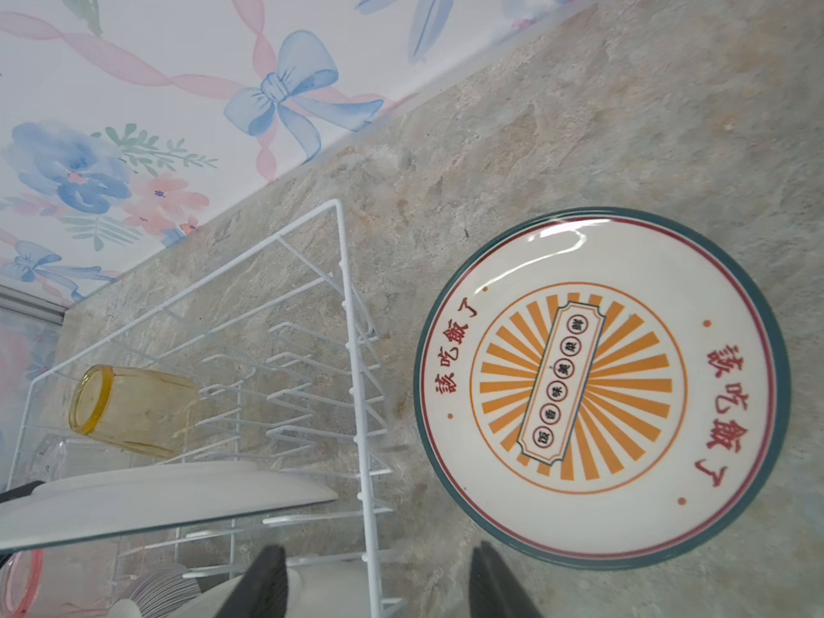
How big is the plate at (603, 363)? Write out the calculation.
Real size ~ 19.4 cm
Edge pixels: (602, 208), (602, 568)
Size in the image = 568 - 208 = 360 px
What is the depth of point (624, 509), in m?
0.230
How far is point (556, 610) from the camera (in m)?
0.247
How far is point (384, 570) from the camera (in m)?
0.310
